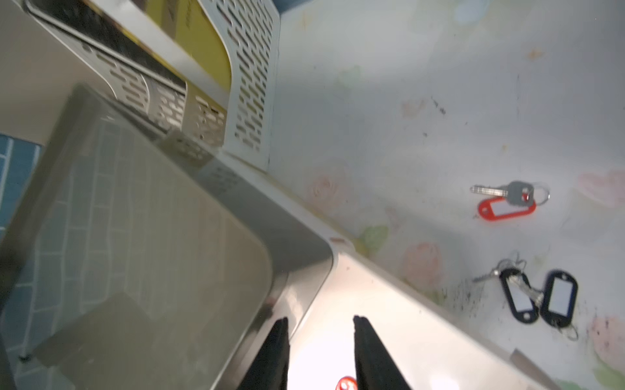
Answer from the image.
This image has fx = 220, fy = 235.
To grasp the red tag at pixel <503, 204>, the jaws have to slide right.
For the fingertips to be even with the red tag at pixel <503, 204>, the arm must advance 14.8 cm.
